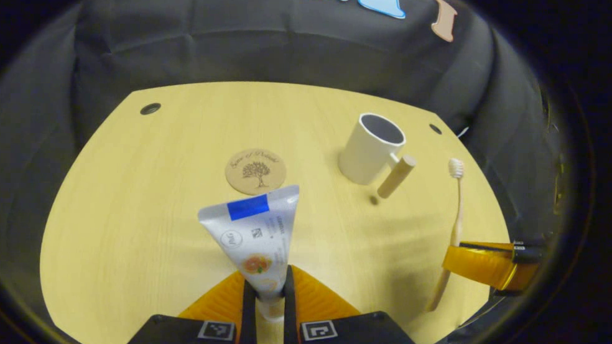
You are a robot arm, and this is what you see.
Question: Is it more than 8 inches from the camera to the spot at (179,117)?
Answer: Yes.

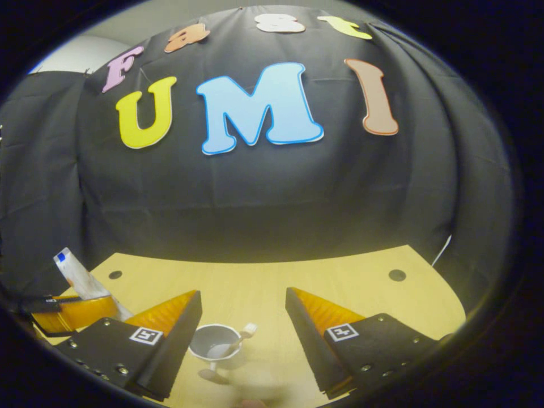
Question: Is it more than 30 inches from the camera to the spot at (351,110)?
Answer: No.

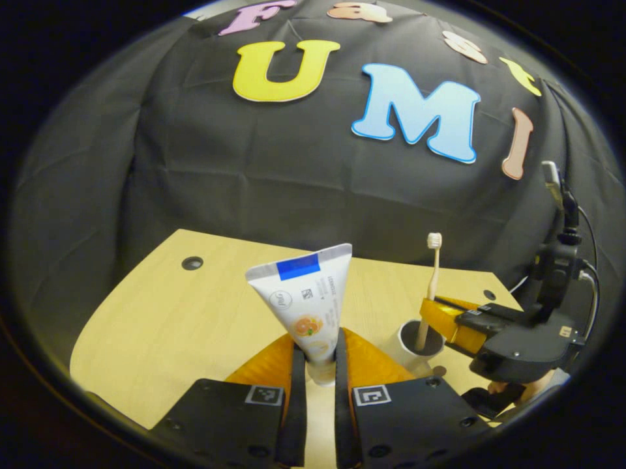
Question: Is it more than 7.9 inches from the camera to the spot at (253,320)?
Answer: Yes.

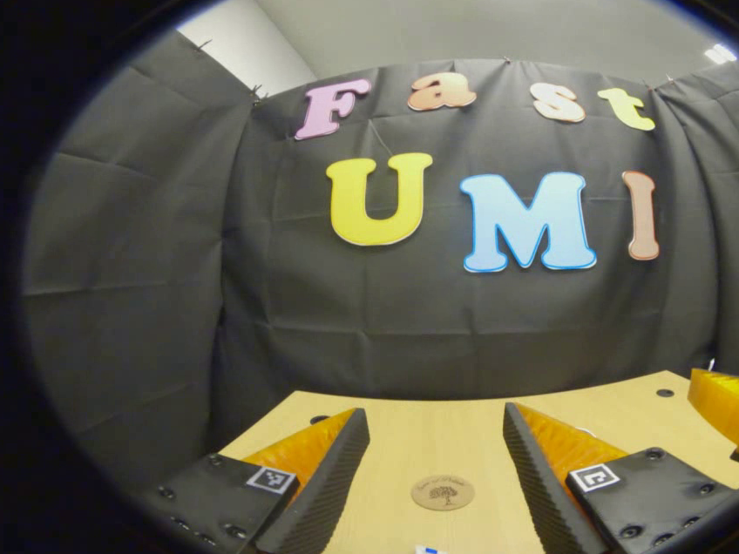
Question: Is it more than 35 inches from the camera to the spot at (263,280)?
Answer: No.

